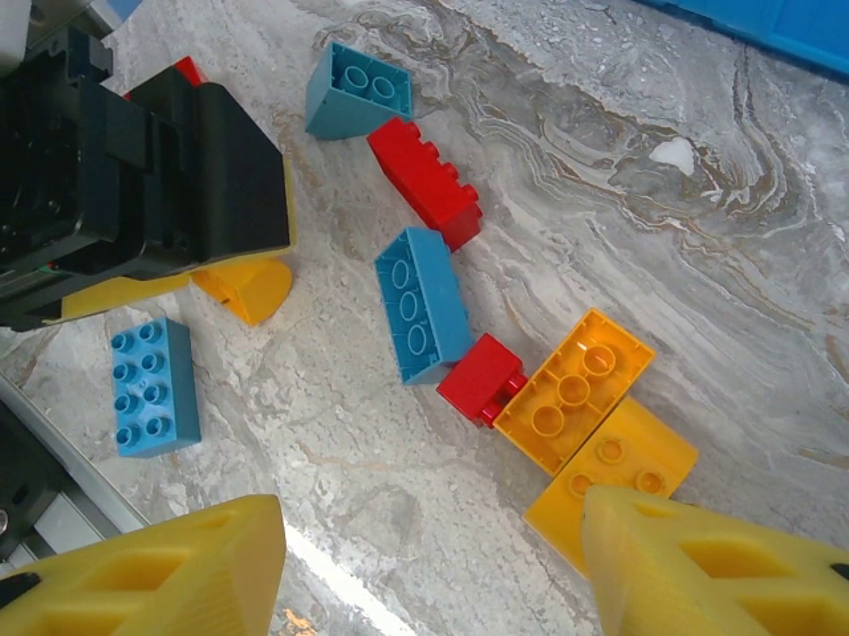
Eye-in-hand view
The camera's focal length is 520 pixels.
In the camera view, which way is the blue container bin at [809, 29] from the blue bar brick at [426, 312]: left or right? right
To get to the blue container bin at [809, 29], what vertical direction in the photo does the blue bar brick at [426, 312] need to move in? up
